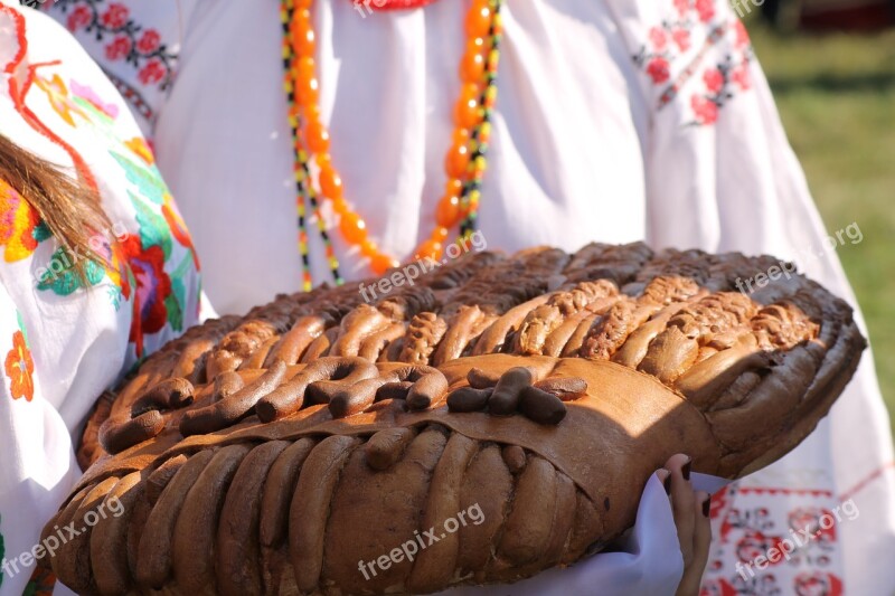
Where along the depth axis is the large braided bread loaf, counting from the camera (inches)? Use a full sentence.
The large braided bread loaf has a depth from the camera of 43 inches.
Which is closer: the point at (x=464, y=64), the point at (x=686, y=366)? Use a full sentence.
The point at (x=464, y=64) and the point at (x=686, y=366) differ in depth, and the closer of them is the point at (x=686, y=366).
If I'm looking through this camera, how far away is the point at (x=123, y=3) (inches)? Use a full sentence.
The distance from the camera to the point at (x=123, y=3) is 61 inches.
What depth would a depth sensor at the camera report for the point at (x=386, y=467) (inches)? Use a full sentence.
In this image, the depth of the point at (x=386, y=467) is roughly 42 inches.
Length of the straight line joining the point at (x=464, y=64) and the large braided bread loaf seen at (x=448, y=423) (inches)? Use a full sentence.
Measured in 3D, the distance from the point at (x=464, y=64) to the large braided bread loaf seen at (x=448, y=423) is 21 inches.
